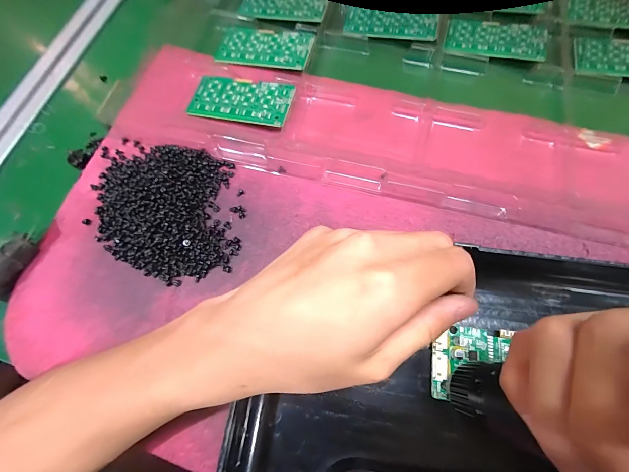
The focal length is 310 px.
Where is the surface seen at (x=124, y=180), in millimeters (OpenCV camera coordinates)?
(-156, -45, 256)

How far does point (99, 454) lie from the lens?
0.538ft

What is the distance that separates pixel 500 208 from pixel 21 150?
0.430 meters

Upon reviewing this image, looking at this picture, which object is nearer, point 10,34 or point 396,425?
point 396,425

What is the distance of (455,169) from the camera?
0.265m

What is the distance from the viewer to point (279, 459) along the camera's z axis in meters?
0.194

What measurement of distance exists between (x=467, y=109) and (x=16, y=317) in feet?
1.333

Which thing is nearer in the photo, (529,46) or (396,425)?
(396,425)

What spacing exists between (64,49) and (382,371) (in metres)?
0.447

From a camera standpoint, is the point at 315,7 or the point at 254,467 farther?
the point at 315,7

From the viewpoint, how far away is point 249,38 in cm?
31.9

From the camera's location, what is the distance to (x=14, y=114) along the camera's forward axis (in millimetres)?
312

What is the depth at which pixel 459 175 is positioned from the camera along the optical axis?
0.864ft

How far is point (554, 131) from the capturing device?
272 mm

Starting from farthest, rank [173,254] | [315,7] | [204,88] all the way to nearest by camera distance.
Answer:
[315,7] → [204,88] → [173,254]

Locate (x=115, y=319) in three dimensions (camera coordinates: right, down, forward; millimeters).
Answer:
(-145, 61, 226)

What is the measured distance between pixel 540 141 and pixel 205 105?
30.3 cm

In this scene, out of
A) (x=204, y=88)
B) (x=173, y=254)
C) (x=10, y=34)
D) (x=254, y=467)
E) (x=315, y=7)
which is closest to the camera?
(x=254, y=467)

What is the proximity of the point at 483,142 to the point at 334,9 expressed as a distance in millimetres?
214

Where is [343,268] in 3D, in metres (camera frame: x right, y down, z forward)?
(0.013, 0.014, 0.136)

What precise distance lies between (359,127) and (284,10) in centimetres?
16.7

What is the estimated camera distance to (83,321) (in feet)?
0.741

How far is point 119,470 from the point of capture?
2.073 feet
